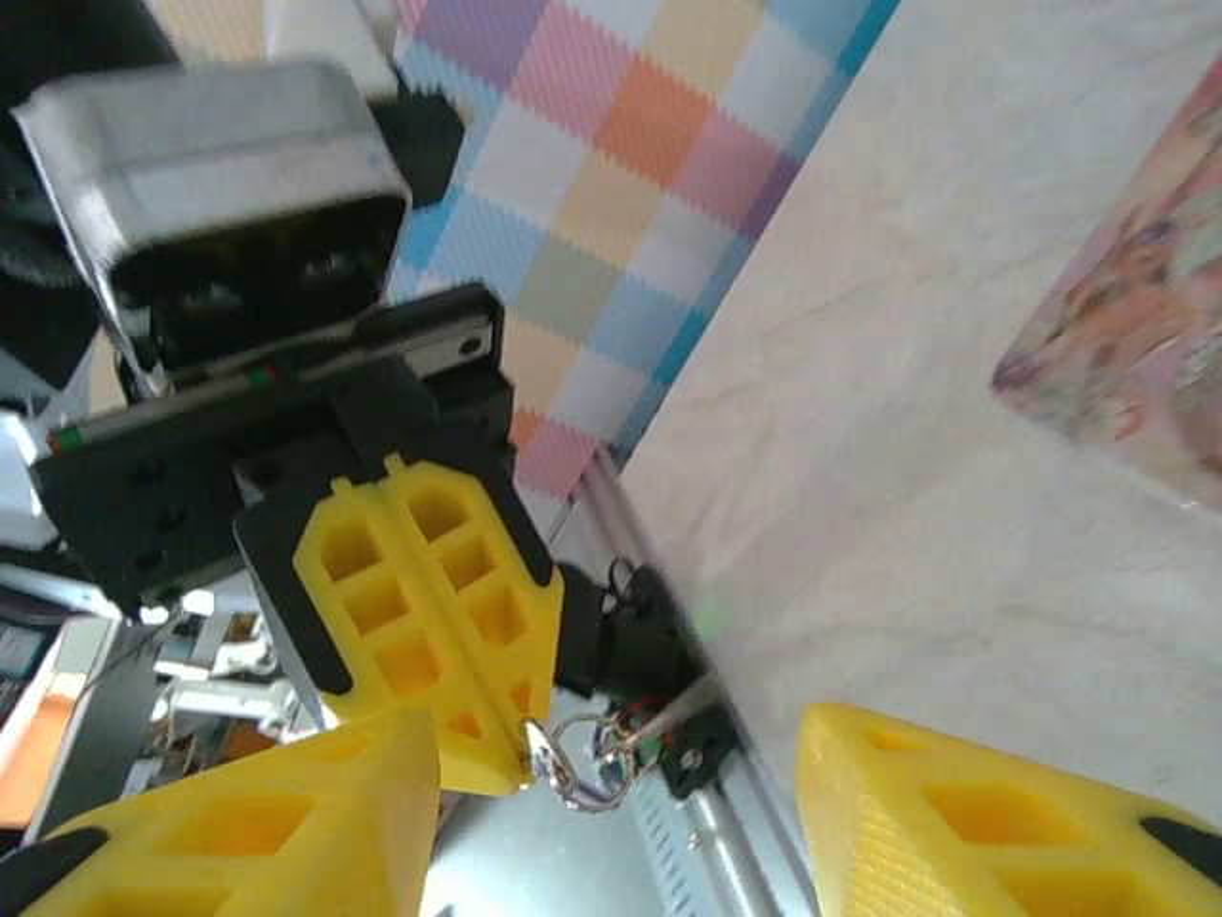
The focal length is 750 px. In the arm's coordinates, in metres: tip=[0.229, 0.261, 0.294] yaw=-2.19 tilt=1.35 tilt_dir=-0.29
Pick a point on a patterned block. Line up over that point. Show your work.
Patterned block: pixel (1127, 344)
Going straight down, the gripper lands: right of the picture
Error right in the picture ≈ 0.038 m (measured parallel to the ground, though from here the point appears left of the landing spot)
Error up in the picture ≈ 0.169 m
Picture right, in the arm's axes = (cos(yaw), sin(yaw)) = (cos(-2.19), sin(-2.19)) = (-0.580, -0.814)
Picture up, in the arm's axes = (-sin(yaw), cos(yaw)) = (0.814, -0.580)
Move = error right * picture right + error up * picture up = 0.038 * (-0.580, -0.814) + 0.169 * (0.814, -0.580) = (0.116, -0.129) m
Target = tip + move = (0.229, 0.261) + (0.116, -0.129) = (0.345, 0.132) m
Length of the move = sqrt(0.116^2 + (-0.129)^2) = 0.173 m
Lined up already (within 0.02 m)? 0.173 >= 0.02, so no
